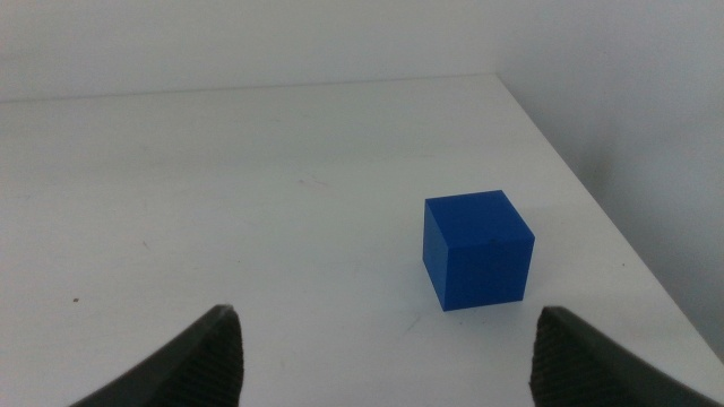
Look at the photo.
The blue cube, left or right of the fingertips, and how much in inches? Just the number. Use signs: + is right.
2.3
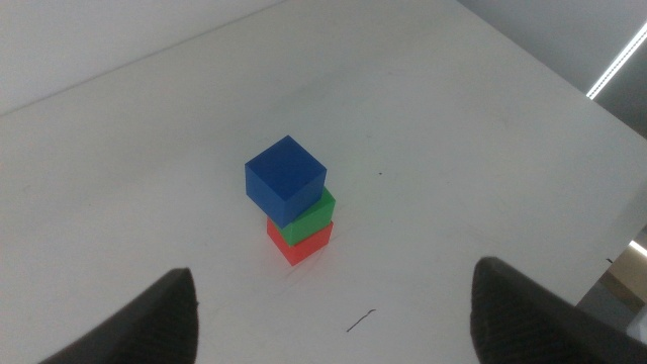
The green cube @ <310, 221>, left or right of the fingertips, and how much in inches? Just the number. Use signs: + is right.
-0.6
